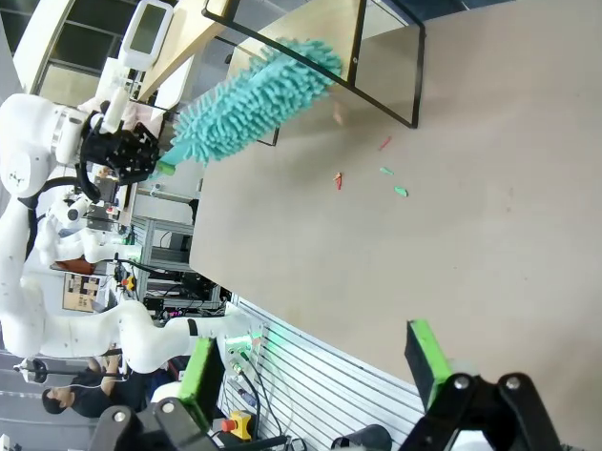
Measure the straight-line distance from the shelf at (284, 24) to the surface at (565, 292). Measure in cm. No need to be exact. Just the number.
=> 61
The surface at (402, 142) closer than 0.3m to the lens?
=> Nope
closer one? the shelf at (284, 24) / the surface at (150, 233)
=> shelf at (284, 24)
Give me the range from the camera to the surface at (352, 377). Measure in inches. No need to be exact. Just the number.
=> 28
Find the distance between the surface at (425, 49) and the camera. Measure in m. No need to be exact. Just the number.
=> 0.51
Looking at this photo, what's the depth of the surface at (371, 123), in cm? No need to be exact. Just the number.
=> 58
